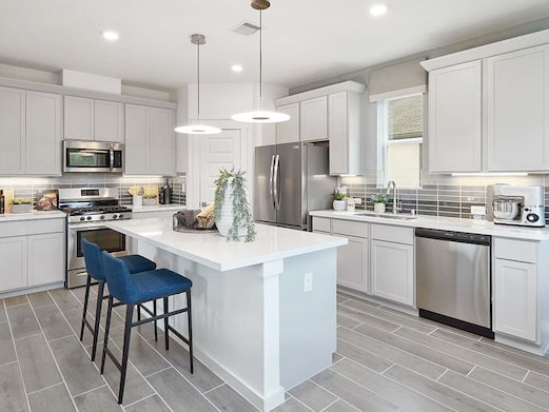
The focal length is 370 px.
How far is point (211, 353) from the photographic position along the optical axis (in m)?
2.60

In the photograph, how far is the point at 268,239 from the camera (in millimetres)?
2534

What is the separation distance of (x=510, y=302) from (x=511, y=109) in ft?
5.26

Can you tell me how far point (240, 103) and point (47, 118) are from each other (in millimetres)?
2477

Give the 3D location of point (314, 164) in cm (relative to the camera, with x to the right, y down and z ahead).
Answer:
(50, -52, 473)

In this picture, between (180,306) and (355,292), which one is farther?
(355,292)

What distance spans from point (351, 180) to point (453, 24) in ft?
6.70

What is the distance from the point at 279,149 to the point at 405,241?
6.58 feet

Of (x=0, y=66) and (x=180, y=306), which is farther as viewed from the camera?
(x=0, y=66)

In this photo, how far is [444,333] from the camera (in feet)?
10.8

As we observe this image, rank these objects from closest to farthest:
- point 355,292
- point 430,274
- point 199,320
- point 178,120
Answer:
point 199,320 → point 430,274 → point 355,292 → point 178,120

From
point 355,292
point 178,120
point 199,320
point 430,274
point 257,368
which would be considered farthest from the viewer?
point 178,120

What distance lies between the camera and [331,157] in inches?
186

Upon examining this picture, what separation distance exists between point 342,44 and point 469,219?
218 centimetres

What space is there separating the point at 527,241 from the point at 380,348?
1.37 metres

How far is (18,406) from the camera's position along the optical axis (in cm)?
209

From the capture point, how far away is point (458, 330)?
3348 mm

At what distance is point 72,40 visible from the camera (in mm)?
3622

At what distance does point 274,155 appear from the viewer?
194 inches

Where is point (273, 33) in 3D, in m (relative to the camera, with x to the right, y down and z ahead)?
(-0.01, -1.66, 3.59)

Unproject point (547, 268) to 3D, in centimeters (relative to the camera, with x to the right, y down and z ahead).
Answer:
(214, 49, 306)

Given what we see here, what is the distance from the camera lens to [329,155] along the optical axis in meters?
4.82
